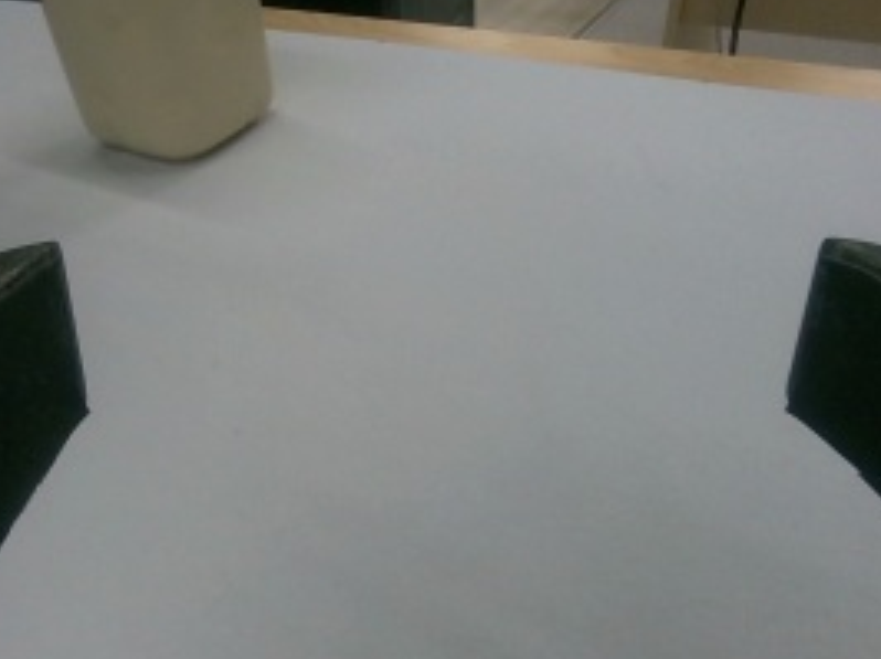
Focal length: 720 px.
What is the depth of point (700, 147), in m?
0.327
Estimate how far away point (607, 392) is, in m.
0.213
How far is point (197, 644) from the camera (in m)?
0.163
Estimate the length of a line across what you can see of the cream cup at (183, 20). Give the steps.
True size ≈ 9.8 cm
Edge pixels: (56, 46), (261, 5)
Size in the image = √((261 − 56)² + (46 − 5)²) = 209 px
